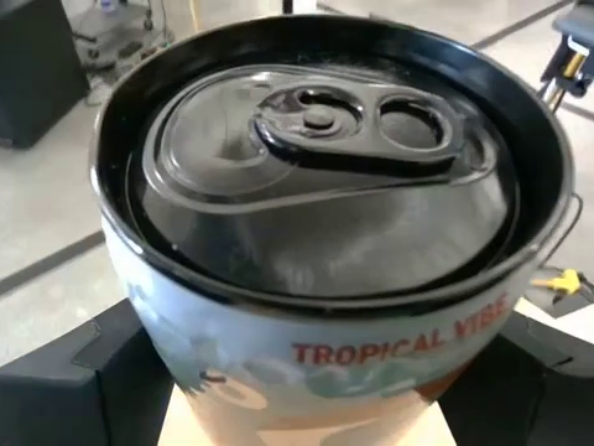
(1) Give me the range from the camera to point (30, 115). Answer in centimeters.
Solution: 171.4 centimeters
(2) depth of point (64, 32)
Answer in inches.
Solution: 73.5 inches
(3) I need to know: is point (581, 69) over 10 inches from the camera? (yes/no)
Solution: yes
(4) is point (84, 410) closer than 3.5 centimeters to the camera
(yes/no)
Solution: no
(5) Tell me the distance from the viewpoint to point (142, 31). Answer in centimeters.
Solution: 242.9 centimeters
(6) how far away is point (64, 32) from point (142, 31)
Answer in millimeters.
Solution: 645 millimeters
